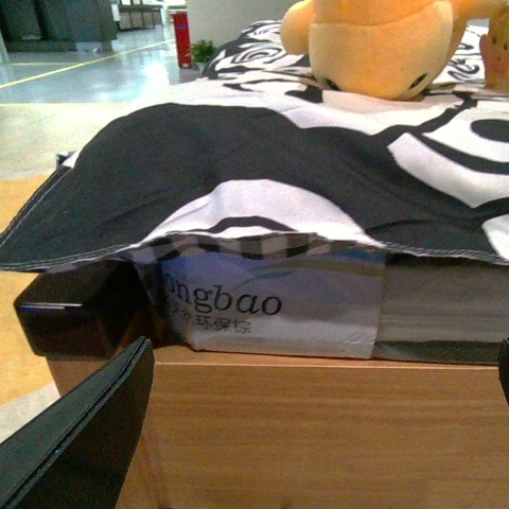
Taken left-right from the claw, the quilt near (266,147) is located 0.019 m to the left.
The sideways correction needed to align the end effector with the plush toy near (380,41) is 0.049 m to the right.
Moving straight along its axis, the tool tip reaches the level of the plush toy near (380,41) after 0.221 m.
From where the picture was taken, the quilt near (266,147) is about 0.209 m away.
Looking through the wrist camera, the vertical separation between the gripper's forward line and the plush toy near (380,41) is 0.056 m up.
